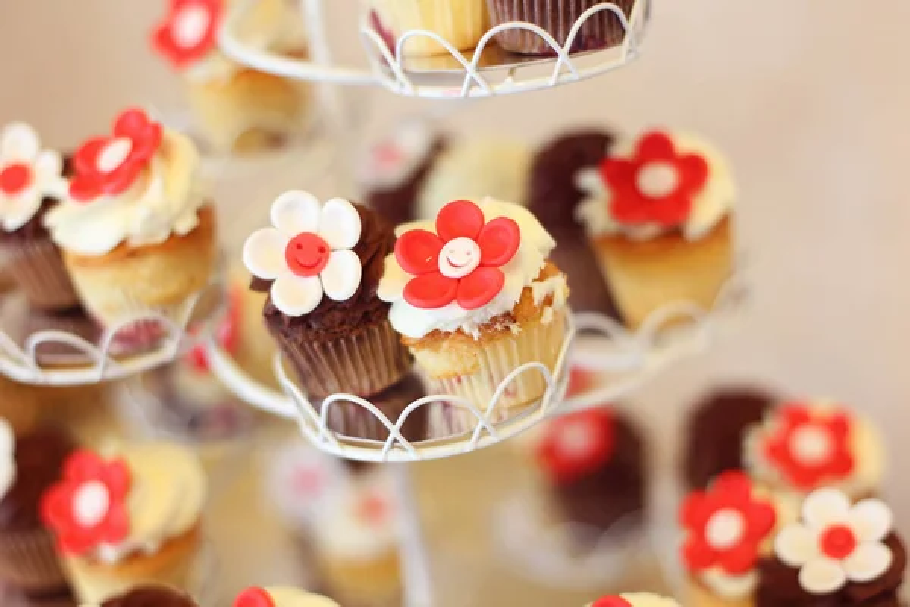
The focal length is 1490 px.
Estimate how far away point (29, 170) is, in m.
0.49
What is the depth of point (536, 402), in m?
0.44
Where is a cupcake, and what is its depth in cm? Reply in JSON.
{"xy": [328, 298], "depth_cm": 41.7}
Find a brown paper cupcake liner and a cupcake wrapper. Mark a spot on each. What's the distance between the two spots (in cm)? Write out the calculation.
Brown paper cupcake liner: pixel (349, 361), depth ~ 43.2 cm
Cupcake wrapper: pixel (495, 374), depth ~ 42.9 cm
Difference in the image plane ~ 4.2 cm
Depth difference = 43.2 - 42.9 = 0.3 cm
Straight-line distance = sqrt(difference in the image plane**2 + depth difference**2) = sqrt(4.2**2 + 0.3**2) = 4.2 cm
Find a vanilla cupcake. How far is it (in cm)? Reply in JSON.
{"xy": [135, 222], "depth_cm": 46.0}
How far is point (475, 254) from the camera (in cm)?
40.7
